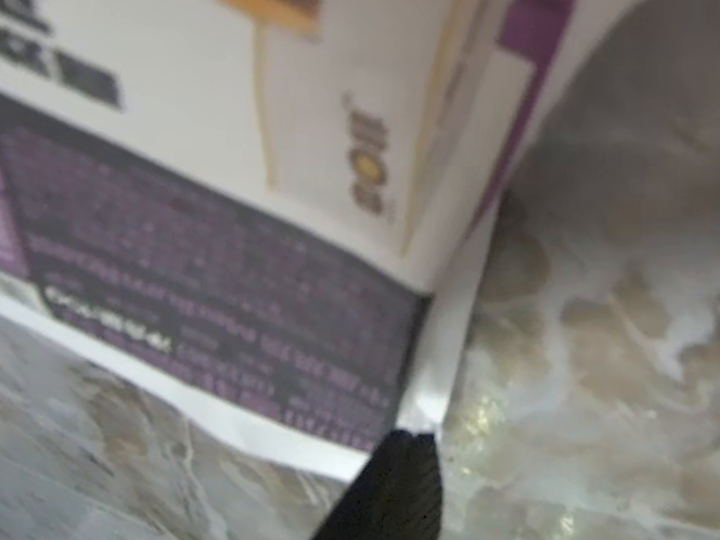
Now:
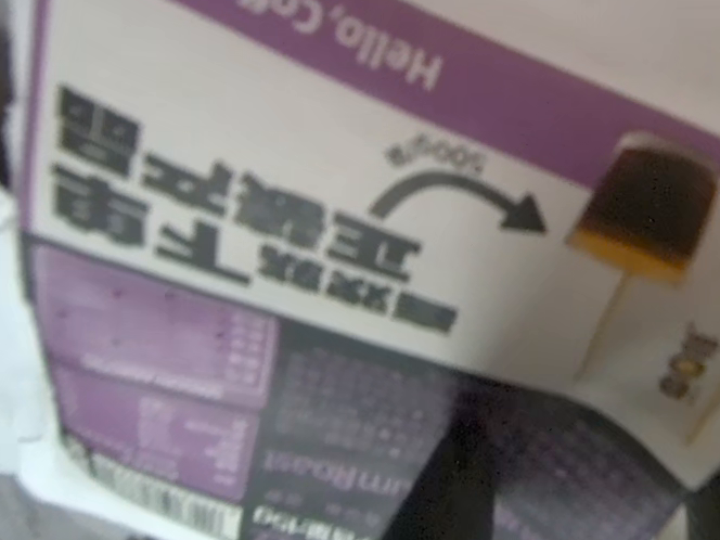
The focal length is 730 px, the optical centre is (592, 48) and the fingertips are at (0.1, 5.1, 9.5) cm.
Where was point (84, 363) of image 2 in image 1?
out of view
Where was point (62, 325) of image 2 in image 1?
out of view
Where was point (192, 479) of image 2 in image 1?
out of view
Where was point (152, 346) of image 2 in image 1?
out of view
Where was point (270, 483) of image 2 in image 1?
[45, 265]
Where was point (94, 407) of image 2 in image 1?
out of view
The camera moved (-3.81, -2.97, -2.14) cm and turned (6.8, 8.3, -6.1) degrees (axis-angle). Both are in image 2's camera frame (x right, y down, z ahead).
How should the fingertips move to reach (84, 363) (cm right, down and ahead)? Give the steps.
Match in image 1: out of view, so can't triangulate
Depth: about 9.0 cm
Right of the camera: about -6.3 cm
Down from the camera: about 3.6 cm
From the fingertips = (right, down, depth) - fingertips = (-6.3, 3.6, 9.0) - (0.1, 5.1, 9.5) = (-6.4, -1.5, -0.5) cm
Between the fingers? no
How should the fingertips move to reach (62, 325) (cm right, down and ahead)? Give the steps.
Match in image 1: out of view, so can't triangulate
Depth: about 8.8 cm
Right of the camera: about -6.4 cm
Down from the camera: about 3.1 cm
From the fingertips = (right, down, depth) - fingertips = (-6.4, 3.1, 8.8) - (0.1, 5.1, 9.5) = (-6.5, -2.0, -0.7) cm
Between the fingers? no
